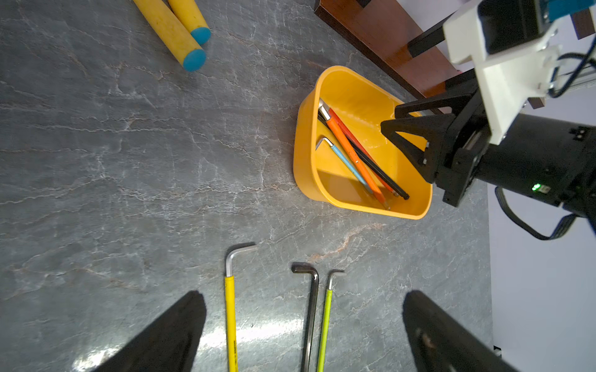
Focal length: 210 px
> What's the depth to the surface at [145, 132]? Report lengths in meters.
The camera is 0.198 m from the surface at [145, 132].
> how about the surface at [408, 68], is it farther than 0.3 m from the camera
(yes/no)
Yes.
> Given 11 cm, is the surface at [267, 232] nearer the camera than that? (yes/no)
No.
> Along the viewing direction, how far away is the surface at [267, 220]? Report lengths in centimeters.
It's about 25.6 cm away.
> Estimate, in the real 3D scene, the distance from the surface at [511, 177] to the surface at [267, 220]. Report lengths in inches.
8.9 in
